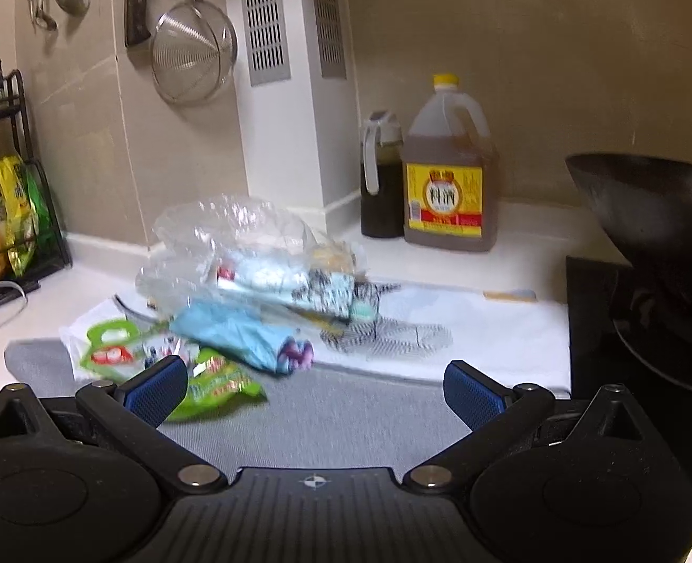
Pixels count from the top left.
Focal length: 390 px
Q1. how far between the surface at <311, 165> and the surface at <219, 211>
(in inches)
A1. roughly 10.9 inches

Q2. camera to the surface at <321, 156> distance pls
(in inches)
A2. roughly 23.0 inches

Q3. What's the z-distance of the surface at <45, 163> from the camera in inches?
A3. roughly 23.3 inches

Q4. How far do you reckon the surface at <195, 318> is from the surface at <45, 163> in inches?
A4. roughly 22.7 inches

